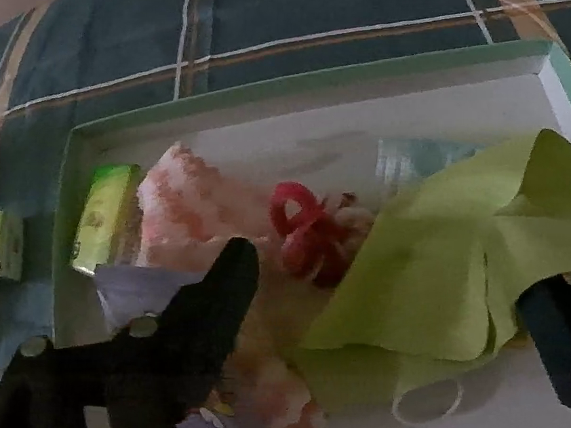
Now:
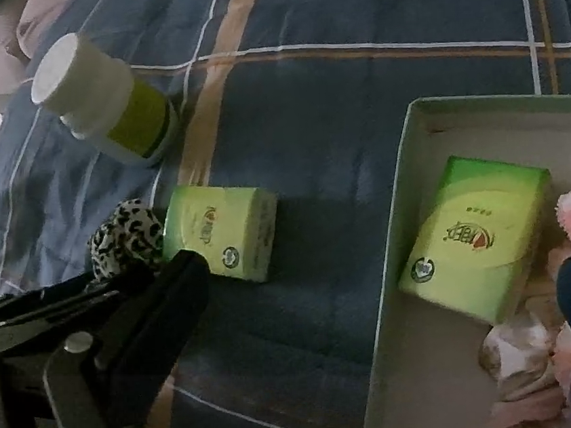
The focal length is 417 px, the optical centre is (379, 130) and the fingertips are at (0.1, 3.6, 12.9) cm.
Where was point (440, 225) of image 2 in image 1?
[84, 216]
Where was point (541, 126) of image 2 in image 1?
[167, 133]
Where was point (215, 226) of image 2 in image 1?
out of view
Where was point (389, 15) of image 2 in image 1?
[88, 66]
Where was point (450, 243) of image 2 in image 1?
[86, 228]
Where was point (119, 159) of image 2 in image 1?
out of view
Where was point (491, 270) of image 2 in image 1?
[102, 243]
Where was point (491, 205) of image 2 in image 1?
[105, 196]
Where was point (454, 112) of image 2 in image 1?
[101, 134]
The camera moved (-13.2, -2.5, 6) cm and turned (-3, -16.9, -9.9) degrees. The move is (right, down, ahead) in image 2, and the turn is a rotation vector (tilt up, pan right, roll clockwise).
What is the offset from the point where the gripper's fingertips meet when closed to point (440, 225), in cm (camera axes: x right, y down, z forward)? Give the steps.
Match in image 1: (84, 216)
Lens distortion: too large to triangulate
Estimated depth ≈ 16.4 cm
Right of the camera = (x − centre x) × depth / focal length = (440 − 379) × 16.4 / 417 = 2.4 cm
Down from the camera = (y − centre y) × depth / focal length = (225 − 130) × 16.4 / 417 = 3.7 cm
Offset = (right, down, depth) − fingertips = (2.4, 3.7, 16.4) − (0.1, 3.6, 12.9) = (2.3, 0.1, 3.5) cm
Would the fingertips close on that exact spot? no
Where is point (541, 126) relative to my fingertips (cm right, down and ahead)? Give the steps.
Match in image 1: (167, 133)
Lens distortion: too large to triangulate
Estimated depth ≈ 18.9 cm
Right of the camera ≈ 7.7 cm
Down from the camera ≈ -0.2 cm
Offset = (right, down, depth) − fingertips = (7.7, -0.2, 18.9) − (0.1, 3.6, 12.9) = (7.6, -3.8, 6.0) cm
Would the fingertips close on that exact spot? no
